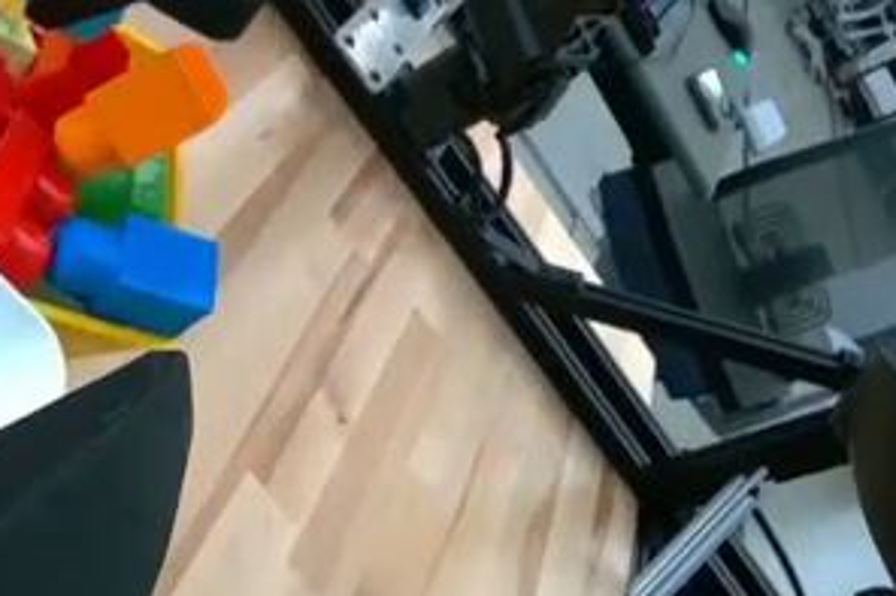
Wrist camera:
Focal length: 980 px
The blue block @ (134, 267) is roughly 3.9 centimetres across.
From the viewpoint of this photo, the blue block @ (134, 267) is 35.3 centimetres away.
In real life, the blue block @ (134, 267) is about 5.9 centimetres long.
